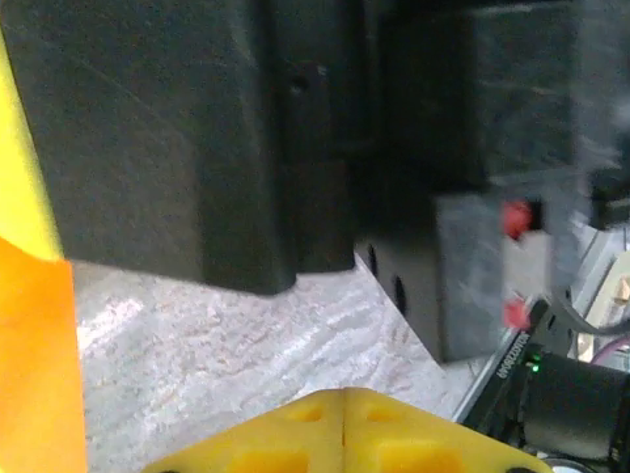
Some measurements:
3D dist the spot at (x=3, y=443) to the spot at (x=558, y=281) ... 4 in
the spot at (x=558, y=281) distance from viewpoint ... 3 in
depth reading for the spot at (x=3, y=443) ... 4 in
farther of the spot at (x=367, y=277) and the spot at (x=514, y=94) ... The spot at (x=367, y=277)
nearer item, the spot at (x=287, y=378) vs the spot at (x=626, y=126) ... The spot at (x=626, y=126)
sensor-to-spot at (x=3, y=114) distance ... 3 in
